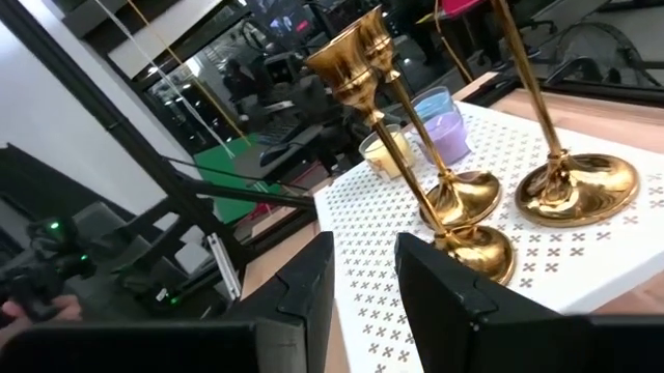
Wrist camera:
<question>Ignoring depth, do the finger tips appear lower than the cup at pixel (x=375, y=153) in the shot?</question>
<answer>Yes.</answer>
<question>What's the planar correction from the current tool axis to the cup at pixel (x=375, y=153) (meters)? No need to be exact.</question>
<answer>The alignment correction needed for the cup at pixel (x=375, y=153) in the gripper's frame is 0.03 m to the right and 0.04 m down.</answer>
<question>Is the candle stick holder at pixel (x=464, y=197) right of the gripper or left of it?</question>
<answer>Right!</answer>
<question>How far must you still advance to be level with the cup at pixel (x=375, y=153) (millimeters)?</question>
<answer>The cup at pixel (x=375, y=153) is 256 mm ahead.</answer>
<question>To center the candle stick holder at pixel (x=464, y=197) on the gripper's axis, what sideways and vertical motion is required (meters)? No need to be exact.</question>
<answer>Go 0.08 m to the right and 0.04 m down.</answer>
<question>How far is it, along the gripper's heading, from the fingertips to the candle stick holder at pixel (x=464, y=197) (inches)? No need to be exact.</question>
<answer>Approximately 5 in.</answer>
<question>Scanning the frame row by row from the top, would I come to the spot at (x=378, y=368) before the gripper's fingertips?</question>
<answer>No.</answer>
